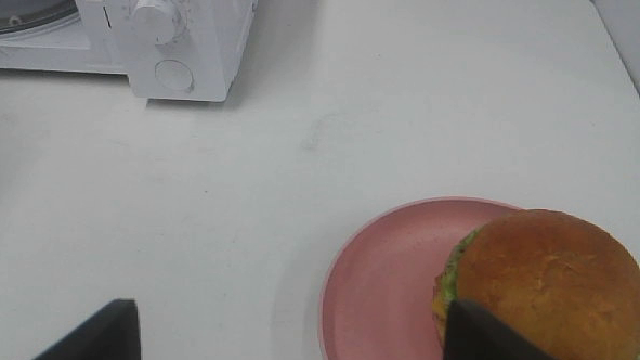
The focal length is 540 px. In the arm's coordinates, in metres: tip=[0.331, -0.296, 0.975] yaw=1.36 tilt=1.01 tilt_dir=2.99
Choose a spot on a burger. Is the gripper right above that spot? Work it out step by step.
Burger: at (553, 288)
Where the gripper would land: below the picture
Error right in the picture ≈ 0.121 m
Error up in the picture ≈ 0.079 m
Picture right, in the arm's axes = (cos(yaw), sin(yaw)) = (cos(1.36), sin(1.36)) = (0.209, 0.978)
Picture up, in the arm's axes = (-sin(yaw), cos(yaw)) = (-0.978, 0.209)
Move = error right × picture right + error up × picture up = 0.121 × (0.209, 0.978) + 0.079 × (-0.978, 0.209) = (-0.052, 0.135) m
New position = tip + move = (0.331, -0.296) + (-0.052, 0.135) = (0.279, -0.161) m
Distance to move = √((-0.052)² + 0.135²) = 0.145 m
Lined up (within 0.02 m)? 0.145 ≥ 0.02, so no
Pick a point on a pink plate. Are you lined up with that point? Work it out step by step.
Pink plate: at (380, 305)
Where the gripper would land: below the picture
Error right in the picture ≈ 0.044 m
Error up in the picture ≈ 0.118 m
Picture right, in the arm's axes = (cos(yaw), sin(yaw)) = (cos(1.36), sin(1.36)) = (0.209, 0.978)
Picture up, in the arm's axes = (-sin(yaw), cos(yaw)) = (-0.978, 0.209)
Move = error right × picture right + error up × picture up = 0.044 × (0.209, 0.978) + 0.118 × (-0.978, 0.209) = (-0.106, 0.068) m
New position = tip + move = (0.331, -0.296) + (-0.106, 0.068) = (0.225, -0.228) m
Distance to move = √((-0.106)² + 0.068²) = 0.126 m
Lined up (within 0.02 m)? 0.126 ≥ 0.02, so no
